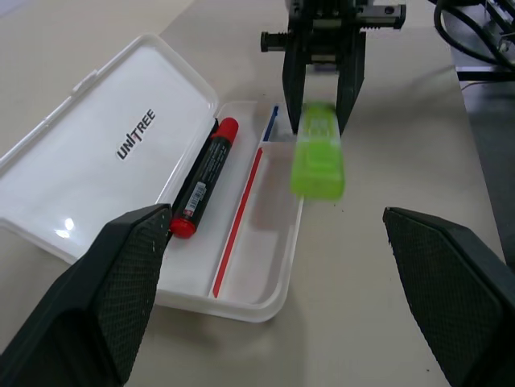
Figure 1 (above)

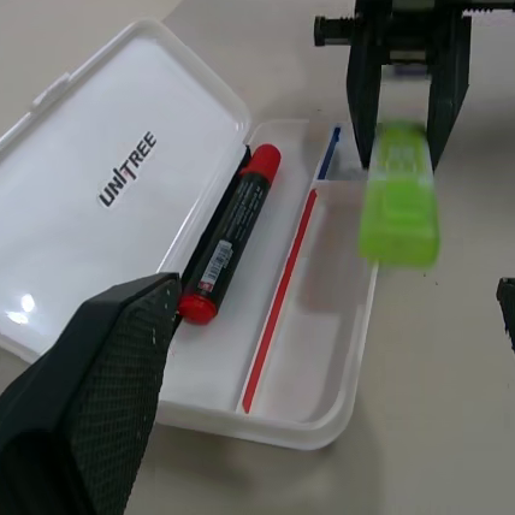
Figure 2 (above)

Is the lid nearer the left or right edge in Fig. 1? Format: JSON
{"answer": "left"}
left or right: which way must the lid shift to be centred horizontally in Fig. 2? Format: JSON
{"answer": "right"}
